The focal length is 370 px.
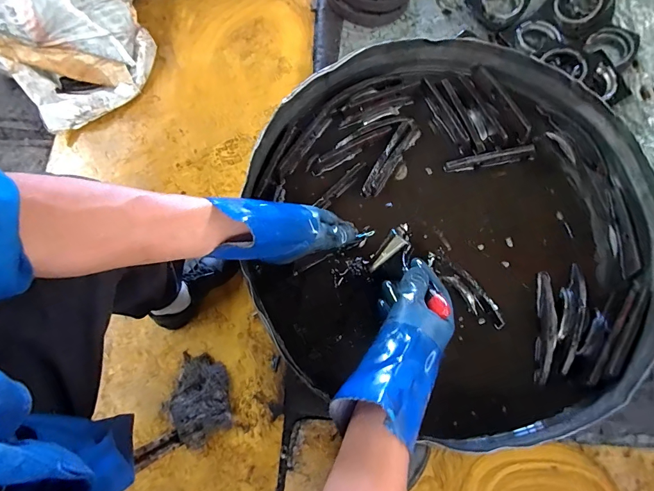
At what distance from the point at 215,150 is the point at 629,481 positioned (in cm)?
123.0

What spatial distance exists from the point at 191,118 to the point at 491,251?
870mm

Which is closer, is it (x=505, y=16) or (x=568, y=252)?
(x=568, y=252)

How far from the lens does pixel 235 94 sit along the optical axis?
1.045m

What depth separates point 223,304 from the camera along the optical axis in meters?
0.871

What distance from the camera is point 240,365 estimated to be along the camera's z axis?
0.833 m

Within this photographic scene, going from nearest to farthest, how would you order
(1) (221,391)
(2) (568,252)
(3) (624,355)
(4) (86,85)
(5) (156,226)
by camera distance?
(5) (156,226) < (3) (624,355) < (2) (568,252) < (1) (221,391) < (4) (86,85)

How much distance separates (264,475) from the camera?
75.8 cm

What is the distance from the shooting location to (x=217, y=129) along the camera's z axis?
101.3 centimetres

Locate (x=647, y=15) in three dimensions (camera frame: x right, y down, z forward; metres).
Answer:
(0.909, -0.649, 1.036)

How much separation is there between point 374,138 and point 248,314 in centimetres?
50.7

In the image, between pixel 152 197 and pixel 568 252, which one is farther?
pixel 568 252

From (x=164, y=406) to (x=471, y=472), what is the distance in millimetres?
679

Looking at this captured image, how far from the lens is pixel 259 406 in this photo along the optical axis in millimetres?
802

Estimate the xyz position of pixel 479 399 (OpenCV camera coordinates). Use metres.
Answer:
(0.201, 0.202, 0.470)

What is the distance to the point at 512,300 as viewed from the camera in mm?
503

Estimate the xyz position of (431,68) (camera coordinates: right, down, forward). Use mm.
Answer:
(180, -303, 635)

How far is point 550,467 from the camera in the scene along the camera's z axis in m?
0.763

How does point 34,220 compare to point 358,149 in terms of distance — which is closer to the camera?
point 34,220

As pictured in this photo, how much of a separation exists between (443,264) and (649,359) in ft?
0.850

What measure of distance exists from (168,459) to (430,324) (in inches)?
27.12

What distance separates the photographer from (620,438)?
2.477ft

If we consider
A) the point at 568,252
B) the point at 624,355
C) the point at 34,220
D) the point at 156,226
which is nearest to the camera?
the point at 34,220
